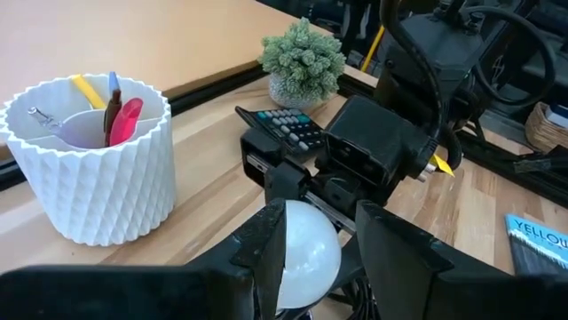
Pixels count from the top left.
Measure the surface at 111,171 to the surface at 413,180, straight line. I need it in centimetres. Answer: My estimate is 41.9 cm.
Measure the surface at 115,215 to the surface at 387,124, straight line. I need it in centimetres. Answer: My estimate is 22.7 cm.
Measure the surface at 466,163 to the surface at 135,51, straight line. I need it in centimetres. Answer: My estimate is 69.6 cm.
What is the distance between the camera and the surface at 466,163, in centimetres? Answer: I'd say 54.2 cm.
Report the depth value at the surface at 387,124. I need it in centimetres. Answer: 17.0 cm.
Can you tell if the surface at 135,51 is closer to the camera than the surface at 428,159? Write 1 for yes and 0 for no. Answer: 0
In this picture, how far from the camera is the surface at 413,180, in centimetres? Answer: 46.3 cm, roughly.
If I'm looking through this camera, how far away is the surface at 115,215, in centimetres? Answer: Its depth is about 24.2 cm.
